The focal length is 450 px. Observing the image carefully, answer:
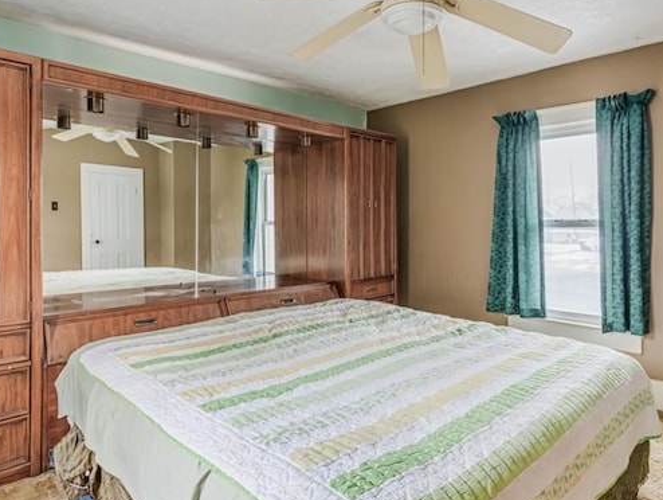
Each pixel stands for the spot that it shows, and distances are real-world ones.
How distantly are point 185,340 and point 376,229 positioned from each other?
2.39 m

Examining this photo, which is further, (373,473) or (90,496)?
(90,496)

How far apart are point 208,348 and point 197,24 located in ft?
6.47

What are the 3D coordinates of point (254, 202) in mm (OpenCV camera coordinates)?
(-694, -436, 4127)

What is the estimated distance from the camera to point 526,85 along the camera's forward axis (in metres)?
3.67

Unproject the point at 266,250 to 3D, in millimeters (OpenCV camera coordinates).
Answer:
(-599, 1, 4240)

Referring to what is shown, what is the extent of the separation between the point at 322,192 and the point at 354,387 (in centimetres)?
274

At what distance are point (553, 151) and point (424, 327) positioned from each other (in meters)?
2.10

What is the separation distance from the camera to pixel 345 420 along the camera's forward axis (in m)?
1.40

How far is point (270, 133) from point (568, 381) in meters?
2.91

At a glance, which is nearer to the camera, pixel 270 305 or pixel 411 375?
pixel 411 375

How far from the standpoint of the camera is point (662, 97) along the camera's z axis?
2998 mm

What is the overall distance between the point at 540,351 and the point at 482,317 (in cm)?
205

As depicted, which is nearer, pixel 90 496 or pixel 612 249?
pixel 90 496

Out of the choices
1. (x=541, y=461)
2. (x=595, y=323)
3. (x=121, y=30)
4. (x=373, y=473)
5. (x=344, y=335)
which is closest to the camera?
(x=373, y=473)

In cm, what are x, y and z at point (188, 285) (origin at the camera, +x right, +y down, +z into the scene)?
(-111, 27, 362)

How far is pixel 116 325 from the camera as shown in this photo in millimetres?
2771

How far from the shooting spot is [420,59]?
7.14 ft

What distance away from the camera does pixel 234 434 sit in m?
1.31

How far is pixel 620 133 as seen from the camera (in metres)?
3.12

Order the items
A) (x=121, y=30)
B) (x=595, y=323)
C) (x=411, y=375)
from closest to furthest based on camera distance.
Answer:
(x=411, y=375), (x=121, y=30), (x=595, y=323)

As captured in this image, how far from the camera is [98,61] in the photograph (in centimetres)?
306

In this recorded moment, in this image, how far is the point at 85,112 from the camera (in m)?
2.95
